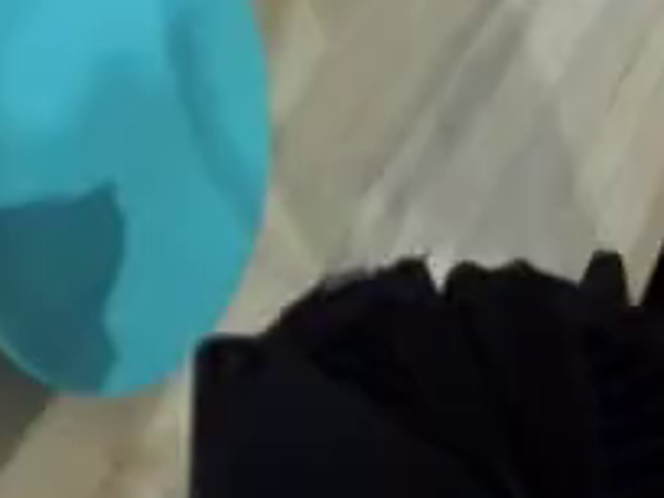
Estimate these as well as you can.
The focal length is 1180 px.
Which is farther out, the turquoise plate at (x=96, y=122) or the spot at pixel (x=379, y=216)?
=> I'd go with the spot at pixel (x=379, y=216).
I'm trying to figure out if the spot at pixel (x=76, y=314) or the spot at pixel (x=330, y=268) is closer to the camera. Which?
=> Looks like the spot at pixel (x=76, y=314).
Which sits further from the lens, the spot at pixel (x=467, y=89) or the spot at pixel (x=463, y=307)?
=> It's the spot at pixel (x=467, y=89).
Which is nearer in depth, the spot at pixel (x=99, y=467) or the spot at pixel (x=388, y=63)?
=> The spot at pixel (x=99, y=467) is closest.
